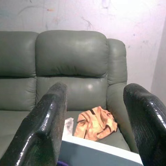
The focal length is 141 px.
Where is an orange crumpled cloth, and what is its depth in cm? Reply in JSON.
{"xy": [96, 124], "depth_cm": 81.4}
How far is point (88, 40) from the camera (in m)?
1.00
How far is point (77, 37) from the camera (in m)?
1.00
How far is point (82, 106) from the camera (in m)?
0.97
